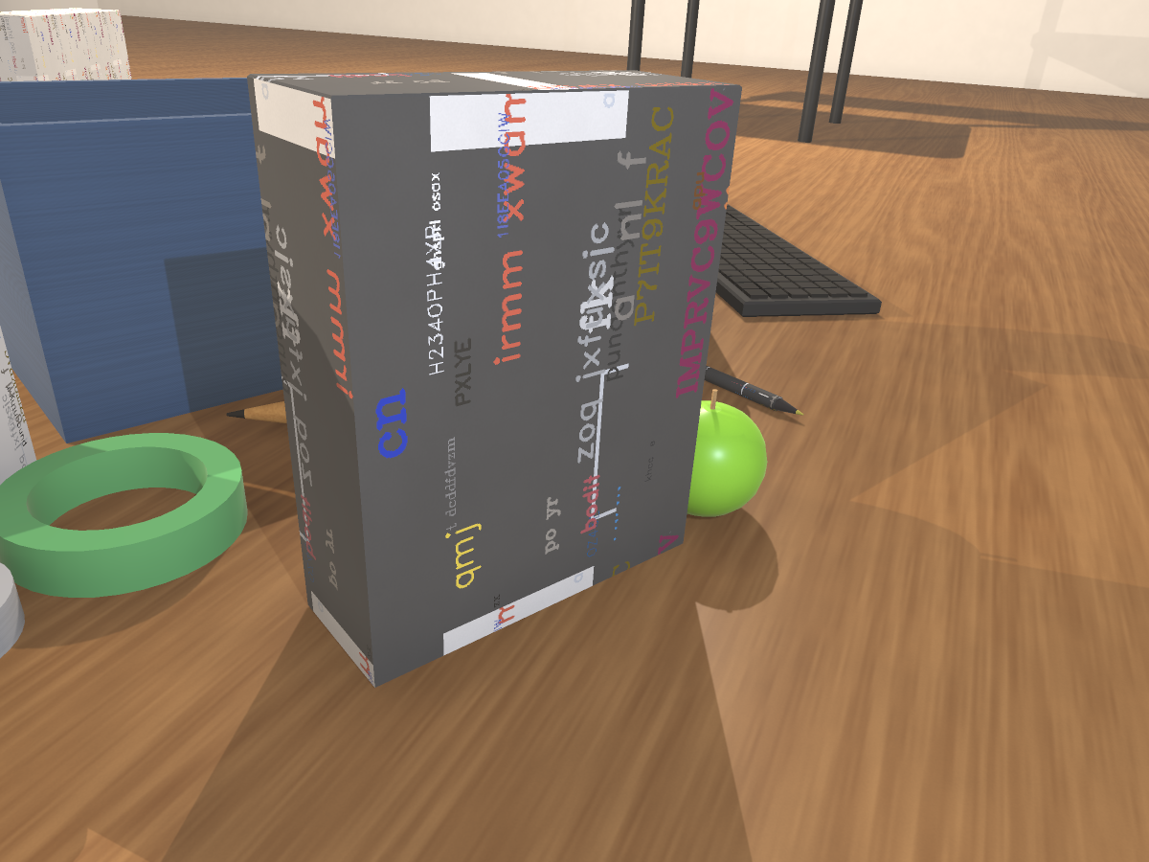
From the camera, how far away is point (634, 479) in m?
0.377

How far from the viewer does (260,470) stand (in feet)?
1.526

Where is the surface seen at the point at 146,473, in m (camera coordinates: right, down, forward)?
(-0.221, 0.022, 0.440)

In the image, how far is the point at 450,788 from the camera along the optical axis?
0.940 ft

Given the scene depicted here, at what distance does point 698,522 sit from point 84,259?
0.353 m

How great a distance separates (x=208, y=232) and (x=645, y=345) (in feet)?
0.950

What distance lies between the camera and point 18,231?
428mm

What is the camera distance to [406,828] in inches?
10.71

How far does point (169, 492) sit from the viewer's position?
1.447 ft

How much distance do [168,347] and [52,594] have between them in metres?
0.181

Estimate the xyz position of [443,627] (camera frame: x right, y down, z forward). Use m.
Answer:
(-0.052, 0.078, 0.336)

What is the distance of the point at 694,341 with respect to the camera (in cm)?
36.7

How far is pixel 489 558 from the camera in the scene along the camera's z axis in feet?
1.108

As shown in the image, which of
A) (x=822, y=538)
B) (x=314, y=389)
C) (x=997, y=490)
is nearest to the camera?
(x=314, y=389)

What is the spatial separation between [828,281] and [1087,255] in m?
0.418

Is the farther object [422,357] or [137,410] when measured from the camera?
[137,410]

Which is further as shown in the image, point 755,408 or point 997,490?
point 755,408

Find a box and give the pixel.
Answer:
(486, 334)
